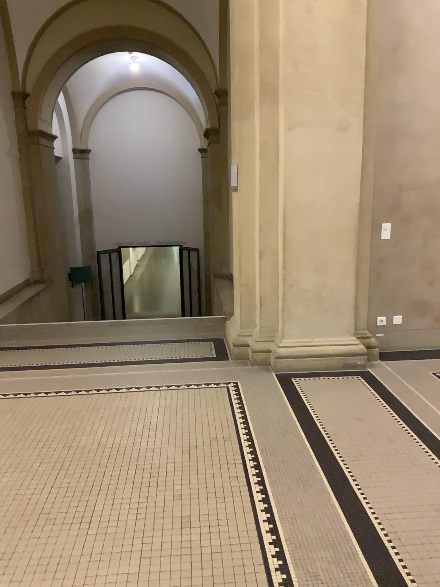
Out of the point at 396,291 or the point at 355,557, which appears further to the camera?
the point at 396,291

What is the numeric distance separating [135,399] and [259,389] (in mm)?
980

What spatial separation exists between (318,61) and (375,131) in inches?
34.3

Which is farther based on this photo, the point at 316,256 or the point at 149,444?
the point at 316,256

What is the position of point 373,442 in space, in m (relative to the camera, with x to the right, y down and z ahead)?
(0.96, 0.97, 3.03)

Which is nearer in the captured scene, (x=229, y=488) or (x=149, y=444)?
(x=229, y=488)

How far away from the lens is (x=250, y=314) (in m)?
4.57

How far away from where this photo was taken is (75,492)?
2.60 meters

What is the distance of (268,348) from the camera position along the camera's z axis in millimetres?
4395

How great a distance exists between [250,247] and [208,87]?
68.4 inches

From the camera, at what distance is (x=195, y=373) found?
427 cm

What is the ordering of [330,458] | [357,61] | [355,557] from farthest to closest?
1. [357,61]
2. [330,458]
3. [355,557]

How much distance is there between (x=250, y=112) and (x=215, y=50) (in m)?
0.97

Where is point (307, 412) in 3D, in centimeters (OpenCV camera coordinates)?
(63, 90, 348)

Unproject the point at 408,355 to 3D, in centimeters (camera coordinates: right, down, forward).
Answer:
(182, 66, 469)

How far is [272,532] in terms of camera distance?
2268 millimetres

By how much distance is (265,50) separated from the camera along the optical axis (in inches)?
155

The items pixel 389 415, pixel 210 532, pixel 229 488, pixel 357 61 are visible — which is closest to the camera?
pixel 210 532

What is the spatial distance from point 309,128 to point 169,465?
277cm

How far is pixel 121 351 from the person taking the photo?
475 cm

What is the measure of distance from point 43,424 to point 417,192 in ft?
12.1

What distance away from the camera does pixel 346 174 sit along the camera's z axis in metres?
4.06

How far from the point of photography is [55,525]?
7.74ft
